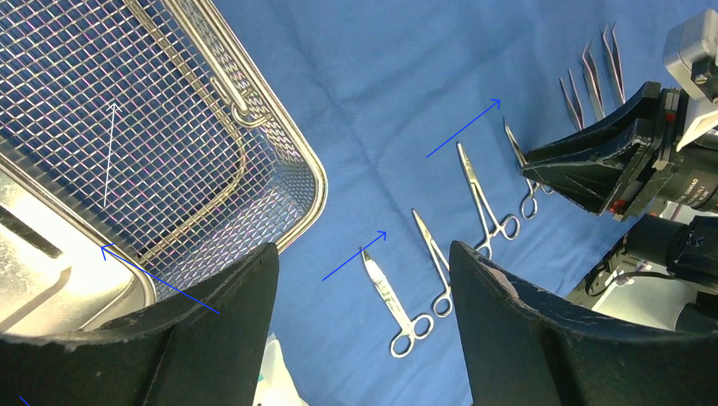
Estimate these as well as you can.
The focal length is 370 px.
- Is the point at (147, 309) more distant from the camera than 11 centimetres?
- no
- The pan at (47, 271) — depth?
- roughly 20.2 centimetres
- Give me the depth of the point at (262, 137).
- roughly 23.8 centimetres
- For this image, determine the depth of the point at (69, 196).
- roughly 19.7 centimetres
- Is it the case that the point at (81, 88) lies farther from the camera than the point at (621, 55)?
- no
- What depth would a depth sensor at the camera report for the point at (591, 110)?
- roughly 41.2 centimetres
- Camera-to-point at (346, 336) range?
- roughly 32.2 centimetres
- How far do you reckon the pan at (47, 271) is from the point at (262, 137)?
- roughly 13.6 centimetres
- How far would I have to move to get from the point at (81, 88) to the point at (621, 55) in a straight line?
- roughly 50.4 centimetres
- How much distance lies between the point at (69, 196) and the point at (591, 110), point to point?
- roughly 47.8 centimetres
